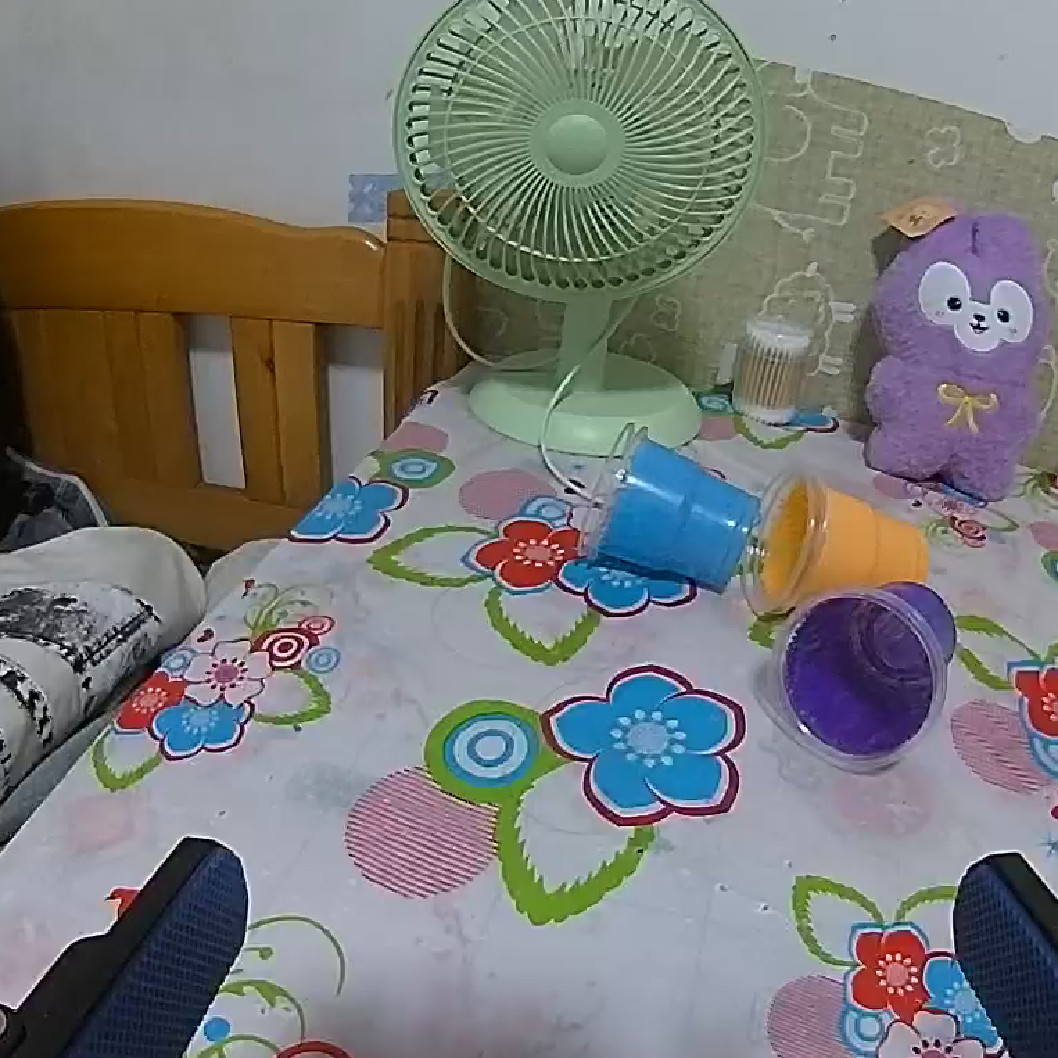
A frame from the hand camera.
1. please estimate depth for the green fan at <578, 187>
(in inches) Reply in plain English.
Along the camera's viewing axis, the green fan at <578, 187> is 17.5 in out.
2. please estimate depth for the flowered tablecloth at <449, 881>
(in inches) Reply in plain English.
Along the camera's viewing axis, the flowered tablecloth at <449, 881> is 11.4 in out.
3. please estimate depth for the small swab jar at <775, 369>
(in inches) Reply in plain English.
Along the camera's viewing axis, the small swab jar at <775, 369> is 25.6 in out.
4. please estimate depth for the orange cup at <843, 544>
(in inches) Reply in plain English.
Along the camera's viewing axis, the orange cup at <843, 544> is 16.1 in out.
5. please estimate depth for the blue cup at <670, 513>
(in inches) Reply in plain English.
Along the camera's viewing axis, the blue cup at <670, 513> is 17.0 in out.
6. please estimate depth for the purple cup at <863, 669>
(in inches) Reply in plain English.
Along the camera's viewing axis, the purple cup at <863, 669> is 15.0 in out.
